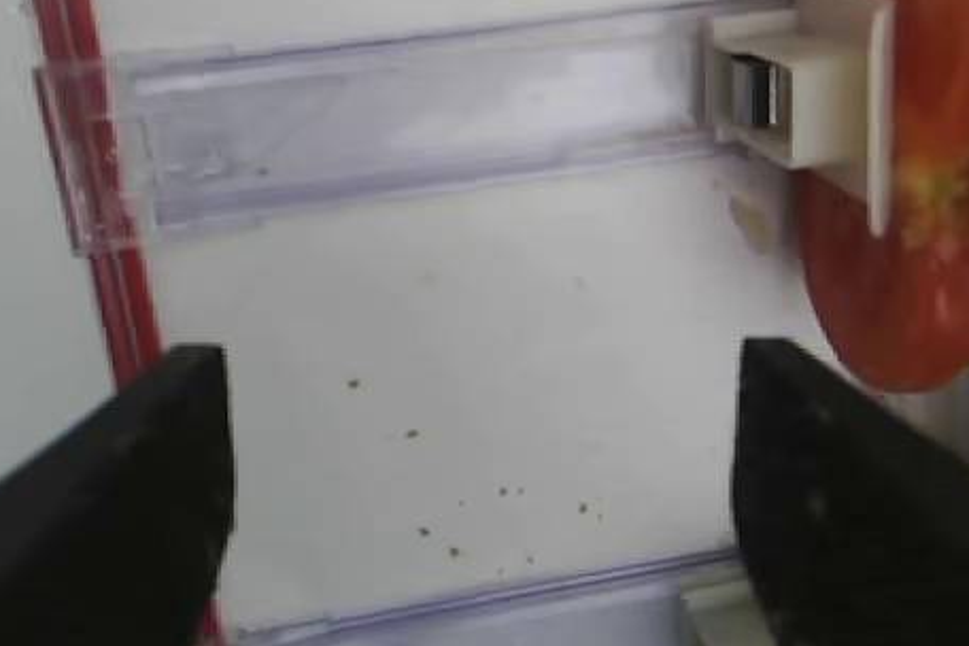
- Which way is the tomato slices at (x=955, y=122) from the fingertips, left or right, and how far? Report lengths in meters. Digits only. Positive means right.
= 0.078
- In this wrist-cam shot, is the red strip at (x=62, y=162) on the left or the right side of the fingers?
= left
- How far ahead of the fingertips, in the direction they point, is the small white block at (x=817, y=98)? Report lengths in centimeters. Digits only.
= 7.0
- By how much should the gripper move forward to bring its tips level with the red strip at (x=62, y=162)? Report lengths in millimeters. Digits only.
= 98
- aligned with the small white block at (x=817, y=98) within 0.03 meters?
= no
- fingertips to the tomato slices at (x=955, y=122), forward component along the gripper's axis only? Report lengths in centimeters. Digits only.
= 6.0
